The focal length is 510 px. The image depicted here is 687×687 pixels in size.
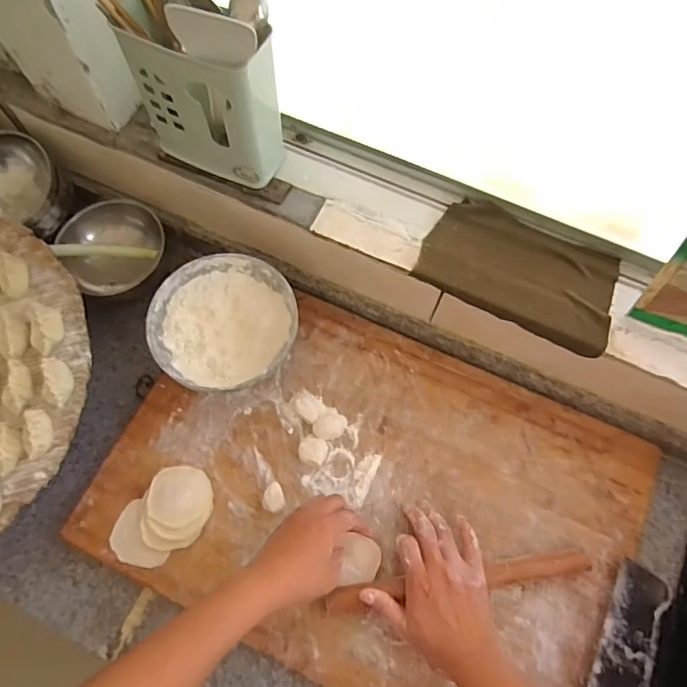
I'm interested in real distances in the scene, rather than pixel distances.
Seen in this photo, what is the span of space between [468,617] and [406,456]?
176mm

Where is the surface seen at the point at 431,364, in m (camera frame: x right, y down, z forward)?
(0.110, 0.027, 0.638)

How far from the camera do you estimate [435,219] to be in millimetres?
565

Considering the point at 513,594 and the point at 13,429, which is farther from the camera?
the point at 513,594

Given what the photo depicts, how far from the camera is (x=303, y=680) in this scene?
0.540 metres

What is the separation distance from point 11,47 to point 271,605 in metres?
0.630

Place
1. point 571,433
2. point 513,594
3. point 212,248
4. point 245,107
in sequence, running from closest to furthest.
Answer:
point 245,107 < point 513,594 < point 571,433 < point 212,248

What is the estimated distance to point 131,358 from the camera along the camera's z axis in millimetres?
664

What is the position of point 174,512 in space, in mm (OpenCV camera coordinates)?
(-187, 187, 560)

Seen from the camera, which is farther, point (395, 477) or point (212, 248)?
point (212, 248)

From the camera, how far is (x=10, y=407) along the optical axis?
1.676 feet

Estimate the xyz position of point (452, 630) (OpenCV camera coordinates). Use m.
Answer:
(0.103, 0.272, 0.482)

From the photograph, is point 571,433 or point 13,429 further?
point 571,433

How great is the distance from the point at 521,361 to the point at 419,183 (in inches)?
9.94

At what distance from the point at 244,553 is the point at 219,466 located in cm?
10.0

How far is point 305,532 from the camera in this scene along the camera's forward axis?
48.7 centimetres

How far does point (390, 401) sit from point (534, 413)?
17.7 cm

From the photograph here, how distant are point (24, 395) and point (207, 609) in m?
0.284

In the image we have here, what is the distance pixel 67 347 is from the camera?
542 millimetres

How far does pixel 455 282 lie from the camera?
1.779ft

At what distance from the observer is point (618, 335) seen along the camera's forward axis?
52.1 centimetres

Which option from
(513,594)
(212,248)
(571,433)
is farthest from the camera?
(212,248)

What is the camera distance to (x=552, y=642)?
53.0cm
